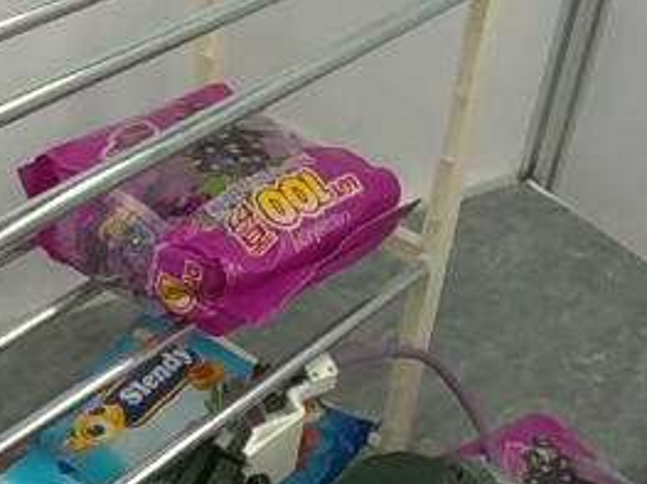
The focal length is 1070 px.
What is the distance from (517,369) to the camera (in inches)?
32.95

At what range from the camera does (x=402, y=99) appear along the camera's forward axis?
96.1 cm

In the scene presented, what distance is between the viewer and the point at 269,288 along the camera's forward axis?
51.7 cm

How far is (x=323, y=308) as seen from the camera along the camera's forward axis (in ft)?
2.89

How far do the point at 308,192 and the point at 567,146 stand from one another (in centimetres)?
58.5

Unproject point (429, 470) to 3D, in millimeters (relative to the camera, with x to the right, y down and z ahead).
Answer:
(42, 95, 447)

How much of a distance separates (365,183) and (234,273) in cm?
10.1

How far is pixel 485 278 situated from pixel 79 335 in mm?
345

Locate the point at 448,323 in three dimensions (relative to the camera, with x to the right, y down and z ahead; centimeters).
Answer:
(9.6, 6.7, 87.7)

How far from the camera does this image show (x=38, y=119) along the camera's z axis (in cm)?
76.2

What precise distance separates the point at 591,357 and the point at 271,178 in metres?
0.41

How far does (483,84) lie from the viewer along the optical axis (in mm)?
548

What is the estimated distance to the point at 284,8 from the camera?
2.732 feet

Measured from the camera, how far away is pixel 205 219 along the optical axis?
20.49 inches

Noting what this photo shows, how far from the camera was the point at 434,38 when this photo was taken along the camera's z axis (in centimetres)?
94.2

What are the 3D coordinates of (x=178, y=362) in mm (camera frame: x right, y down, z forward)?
(-97, 80, 695)
